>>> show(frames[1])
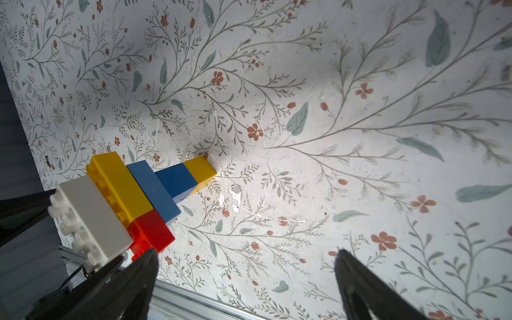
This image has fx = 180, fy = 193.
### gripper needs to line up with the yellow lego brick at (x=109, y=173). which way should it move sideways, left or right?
Left

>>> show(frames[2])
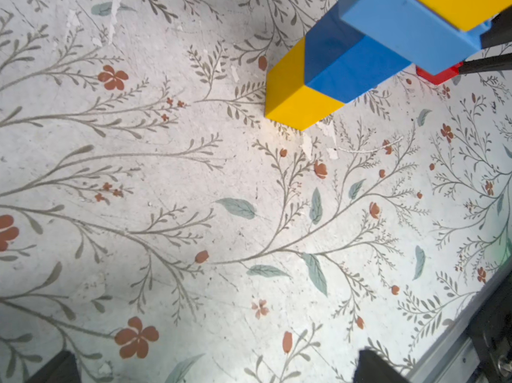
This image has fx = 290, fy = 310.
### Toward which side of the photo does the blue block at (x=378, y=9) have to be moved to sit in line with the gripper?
Left

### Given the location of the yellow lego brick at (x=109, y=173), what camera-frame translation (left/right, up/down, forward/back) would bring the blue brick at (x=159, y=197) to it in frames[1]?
Left: 3.2 centimetres / up: 2.2 centimetres / back: 1.9 centimetres

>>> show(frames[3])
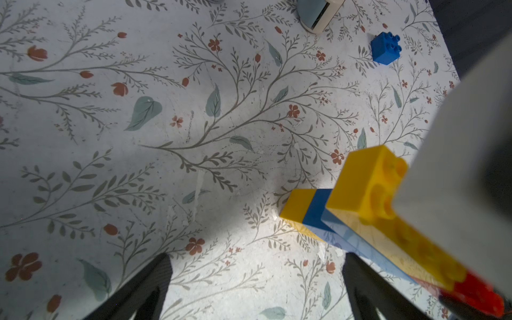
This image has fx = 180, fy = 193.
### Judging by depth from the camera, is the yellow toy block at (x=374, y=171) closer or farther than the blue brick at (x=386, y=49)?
Closer

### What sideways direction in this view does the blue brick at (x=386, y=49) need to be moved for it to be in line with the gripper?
Left

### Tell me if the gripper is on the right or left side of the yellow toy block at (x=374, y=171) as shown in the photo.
Left

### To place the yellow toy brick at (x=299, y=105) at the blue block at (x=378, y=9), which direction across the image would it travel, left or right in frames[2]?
Right

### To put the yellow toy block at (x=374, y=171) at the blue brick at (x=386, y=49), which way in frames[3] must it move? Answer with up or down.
Up

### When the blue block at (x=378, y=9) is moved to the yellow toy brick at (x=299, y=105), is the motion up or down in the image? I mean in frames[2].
Down

